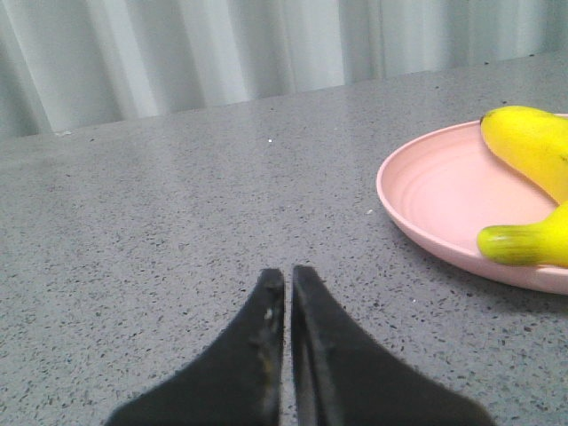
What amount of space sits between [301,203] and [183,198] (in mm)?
112

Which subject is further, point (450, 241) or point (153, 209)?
point (153, 209)

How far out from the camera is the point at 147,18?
652mm

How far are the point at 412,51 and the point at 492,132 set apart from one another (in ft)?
1.268

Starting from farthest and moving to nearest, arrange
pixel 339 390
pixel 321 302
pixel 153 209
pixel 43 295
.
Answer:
pixel 153 209
pixel 43 295
pixel 321 302
pixel 339 390

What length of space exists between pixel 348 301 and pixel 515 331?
7.8 cm

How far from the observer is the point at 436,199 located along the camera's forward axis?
1.008 ft

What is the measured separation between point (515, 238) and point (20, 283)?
11.87 inches

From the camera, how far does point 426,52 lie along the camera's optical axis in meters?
0.662

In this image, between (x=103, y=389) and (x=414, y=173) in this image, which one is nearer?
(x=103, y=389)

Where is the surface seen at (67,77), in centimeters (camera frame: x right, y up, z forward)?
(-33.3, 18.1, 67.9)

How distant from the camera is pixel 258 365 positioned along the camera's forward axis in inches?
2.63

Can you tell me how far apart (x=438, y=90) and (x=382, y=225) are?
352mm

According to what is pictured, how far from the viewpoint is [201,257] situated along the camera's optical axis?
29.3 centimetres

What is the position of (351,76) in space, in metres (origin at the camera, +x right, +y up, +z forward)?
(0.105, 0.185, 0.685)

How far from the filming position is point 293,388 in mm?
190

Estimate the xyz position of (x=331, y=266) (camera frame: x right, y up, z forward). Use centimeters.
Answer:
(2.8, -4.3, 26.3)

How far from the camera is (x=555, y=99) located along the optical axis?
0.472 meters

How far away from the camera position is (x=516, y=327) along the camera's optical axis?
7.90 inches

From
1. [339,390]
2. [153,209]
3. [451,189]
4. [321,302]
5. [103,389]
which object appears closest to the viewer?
[339,390]

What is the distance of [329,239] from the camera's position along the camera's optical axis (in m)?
0.290

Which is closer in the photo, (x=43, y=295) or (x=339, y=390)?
(x=339, y=390)

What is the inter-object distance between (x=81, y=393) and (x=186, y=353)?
4.9 centimetres
